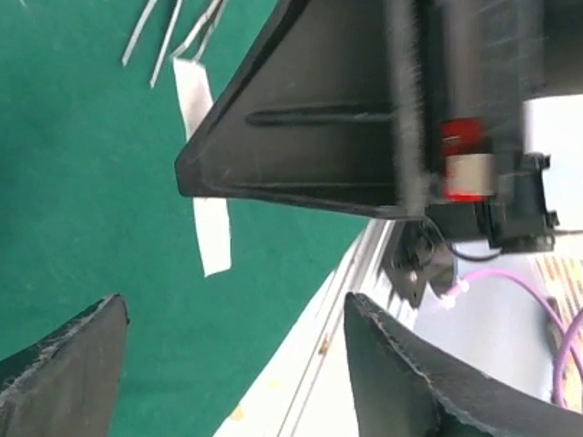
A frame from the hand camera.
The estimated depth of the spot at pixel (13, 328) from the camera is 22.9 cm.
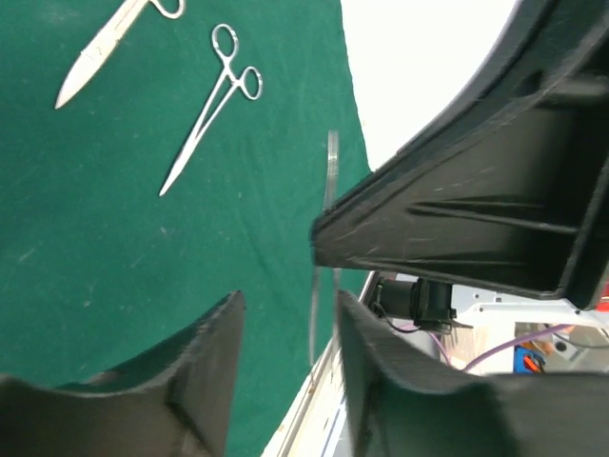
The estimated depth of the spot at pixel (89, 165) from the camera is 21.8 cm.
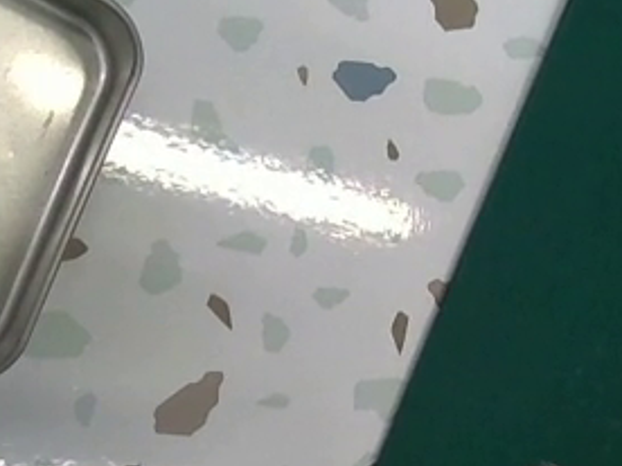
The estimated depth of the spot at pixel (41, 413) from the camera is 21.8 cm.
